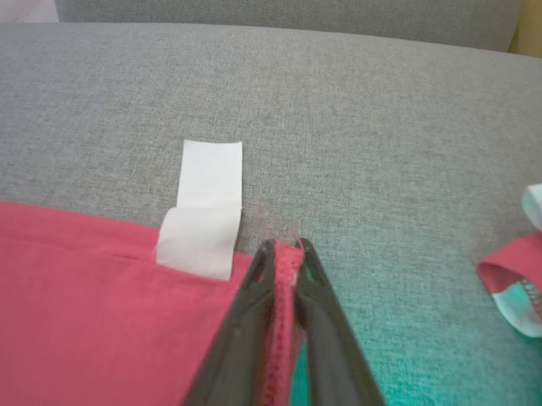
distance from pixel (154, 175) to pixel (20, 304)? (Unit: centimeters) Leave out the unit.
6.3

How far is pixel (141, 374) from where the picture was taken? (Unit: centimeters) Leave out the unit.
7.7

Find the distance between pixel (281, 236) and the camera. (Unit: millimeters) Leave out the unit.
105

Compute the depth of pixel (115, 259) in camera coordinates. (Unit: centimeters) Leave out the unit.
9.7

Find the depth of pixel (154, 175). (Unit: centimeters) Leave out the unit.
11.9

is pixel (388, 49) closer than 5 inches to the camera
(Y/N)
N

